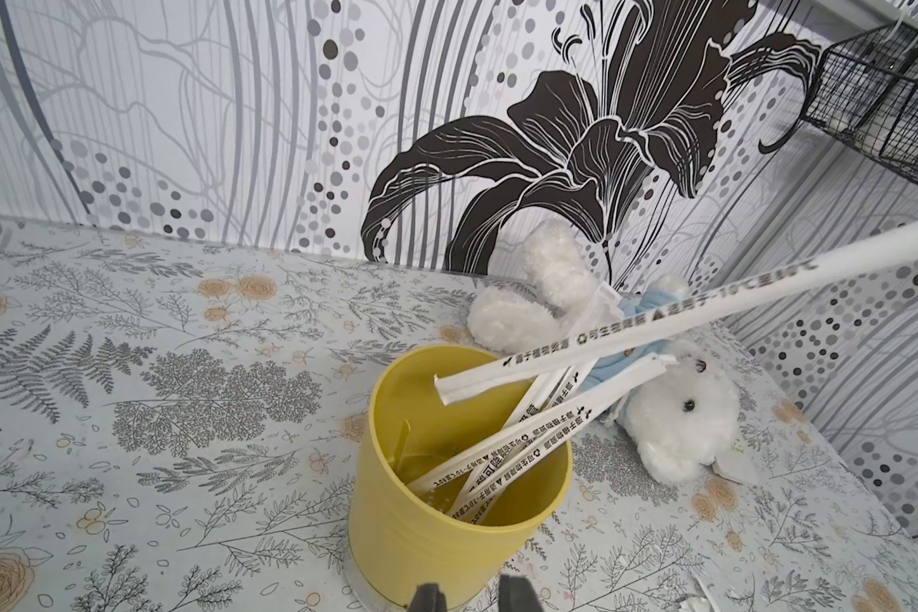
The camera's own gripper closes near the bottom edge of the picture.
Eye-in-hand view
> Sideways, where's the mustard-yellow cylindrical cup @ [429, 531] compared to the fingertips in inches? Number only. Count right as positive.
-0.7
> The mustard-yellow cylindrical cup @ [429, 531]: still ahead of the fingertips after they advance 2 inches in the direction they face? Write 1 for yes and 0 for no.
1
